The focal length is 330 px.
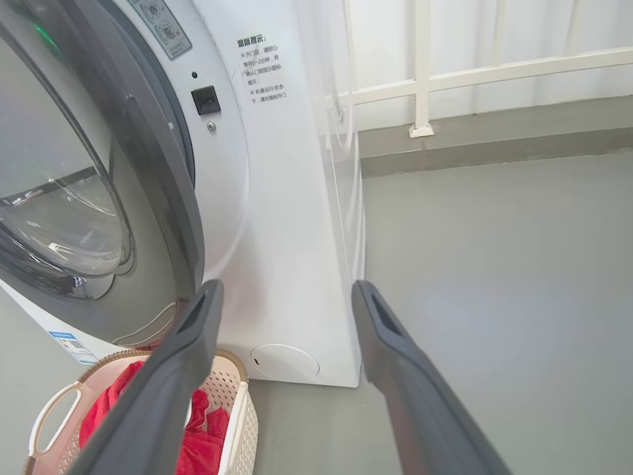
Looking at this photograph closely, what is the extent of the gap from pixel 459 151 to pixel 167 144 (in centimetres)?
97.7

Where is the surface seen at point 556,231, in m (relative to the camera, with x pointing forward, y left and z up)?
(0.731, -0.507, 0.012)

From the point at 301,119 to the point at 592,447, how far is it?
50.1 cm

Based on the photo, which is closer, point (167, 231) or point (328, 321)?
point (167, 231)

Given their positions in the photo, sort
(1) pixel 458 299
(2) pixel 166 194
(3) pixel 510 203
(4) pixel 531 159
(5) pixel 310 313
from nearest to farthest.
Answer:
(2) pixel 166 194 < (5) pixel 310 313 < (1) pixel 458 299 < (3) pixel 510 203 < (4) pixel 531 159

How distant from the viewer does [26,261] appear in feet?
1.222

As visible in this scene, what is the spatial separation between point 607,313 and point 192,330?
687 millimetres

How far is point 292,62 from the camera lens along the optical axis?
0.232m

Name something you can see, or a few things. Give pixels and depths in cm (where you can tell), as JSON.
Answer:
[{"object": "basket", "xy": [52, 409]}, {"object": "door", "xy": [20, 165]}, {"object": "white washing machine", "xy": [283, 231], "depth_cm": 32.0}, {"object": "clothes", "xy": [198, 448], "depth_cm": 39.5}, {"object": "white railing", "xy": [513, 66], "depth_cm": 95.5}]

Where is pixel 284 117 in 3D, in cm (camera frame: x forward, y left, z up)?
(25.5, 2.6, 9.6)

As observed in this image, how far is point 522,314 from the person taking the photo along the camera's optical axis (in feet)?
1.879

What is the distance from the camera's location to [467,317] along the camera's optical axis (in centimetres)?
58.4

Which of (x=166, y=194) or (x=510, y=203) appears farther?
(x=510, y=203)

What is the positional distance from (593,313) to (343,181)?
0.487m

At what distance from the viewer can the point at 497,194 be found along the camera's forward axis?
887mm

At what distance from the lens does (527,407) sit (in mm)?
448

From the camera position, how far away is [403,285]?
0.669 meters

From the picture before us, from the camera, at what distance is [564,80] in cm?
104.9
